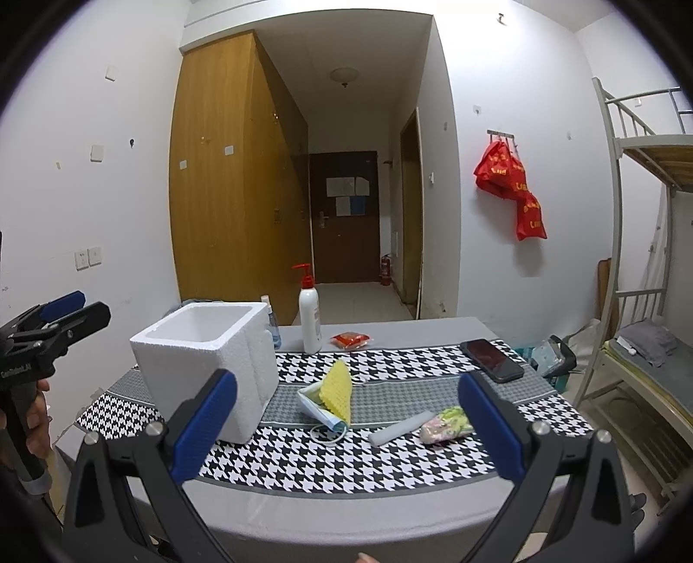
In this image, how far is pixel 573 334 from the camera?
1400 mm

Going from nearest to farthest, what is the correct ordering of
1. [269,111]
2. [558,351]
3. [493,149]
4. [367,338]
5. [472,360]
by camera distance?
[472,360] < [367,338] < [493,149] < [558,351] < [269,111]

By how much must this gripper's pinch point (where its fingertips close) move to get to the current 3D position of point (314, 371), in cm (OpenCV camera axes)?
(-6.8, 12.0, 39.6)

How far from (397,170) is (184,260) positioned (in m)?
2.682

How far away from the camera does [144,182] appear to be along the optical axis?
1.160m

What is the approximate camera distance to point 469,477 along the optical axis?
24.9 cm

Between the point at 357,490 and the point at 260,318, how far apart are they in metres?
0.289

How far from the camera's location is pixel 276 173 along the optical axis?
2107 millimetres

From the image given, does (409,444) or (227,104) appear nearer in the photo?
(409,444)

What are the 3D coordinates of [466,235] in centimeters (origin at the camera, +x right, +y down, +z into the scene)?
(68.5, -34.2, 139.3)

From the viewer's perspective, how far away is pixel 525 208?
1.242 metres

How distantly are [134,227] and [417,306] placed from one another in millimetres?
2336

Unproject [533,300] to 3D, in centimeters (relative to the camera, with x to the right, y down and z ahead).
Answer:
(127.0, 4.0, 148.8)

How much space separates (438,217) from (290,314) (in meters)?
1.695

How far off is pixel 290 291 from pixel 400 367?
7.483 feet

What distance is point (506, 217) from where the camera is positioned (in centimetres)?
134.7

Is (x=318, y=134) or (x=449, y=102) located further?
(x=318, y=134)

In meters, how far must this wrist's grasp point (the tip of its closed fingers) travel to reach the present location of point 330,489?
0.235

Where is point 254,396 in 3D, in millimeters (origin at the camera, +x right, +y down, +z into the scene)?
(-138, 152, 361)

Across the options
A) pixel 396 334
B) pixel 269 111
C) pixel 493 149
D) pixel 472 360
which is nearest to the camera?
pixel 472 360

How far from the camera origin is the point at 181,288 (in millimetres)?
1636

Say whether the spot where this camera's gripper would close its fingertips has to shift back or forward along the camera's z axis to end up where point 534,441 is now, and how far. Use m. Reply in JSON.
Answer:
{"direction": "back", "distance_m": 0.072}

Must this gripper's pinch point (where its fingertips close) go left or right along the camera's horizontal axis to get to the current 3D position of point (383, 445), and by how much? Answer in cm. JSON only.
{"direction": "right", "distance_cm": 4.9}

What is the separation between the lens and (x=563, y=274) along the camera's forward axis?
1429mm

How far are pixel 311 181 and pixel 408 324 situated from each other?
11.980ft

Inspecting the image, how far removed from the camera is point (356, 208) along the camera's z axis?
391.4 centimetres
